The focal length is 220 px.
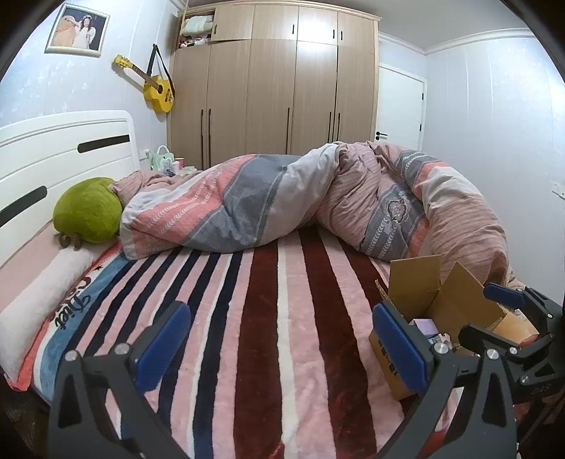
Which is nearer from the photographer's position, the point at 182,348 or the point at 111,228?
the point at 182,348

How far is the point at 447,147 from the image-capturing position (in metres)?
1.905

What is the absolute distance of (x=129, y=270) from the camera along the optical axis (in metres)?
0.531

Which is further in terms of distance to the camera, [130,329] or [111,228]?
[111,228]

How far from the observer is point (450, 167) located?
0.467 meters

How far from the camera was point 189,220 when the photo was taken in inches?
24.31

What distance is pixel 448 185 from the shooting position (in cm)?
41.4

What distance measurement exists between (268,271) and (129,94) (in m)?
1.728

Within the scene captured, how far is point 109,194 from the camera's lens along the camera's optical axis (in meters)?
0.574

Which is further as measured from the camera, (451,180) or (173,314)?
(451,180)

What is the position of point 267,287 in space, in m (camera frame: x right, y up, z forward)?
(-0.031, -0.118, 0.523)

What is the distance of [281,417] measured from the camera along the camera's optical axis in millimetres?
244

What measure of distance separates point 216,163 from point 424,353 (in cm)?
228.4

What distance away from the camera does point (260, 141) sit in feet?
6.507

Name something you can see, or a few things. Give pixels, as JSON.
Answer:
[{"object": "white headboard", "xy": [53, 155]}]

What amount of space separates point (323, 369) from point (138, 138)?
1.957 meters

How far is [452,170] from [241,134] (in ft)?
6.301

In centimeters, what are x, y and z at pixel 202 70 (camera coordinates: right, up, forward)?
(-78.0, 167.7, 156.4)
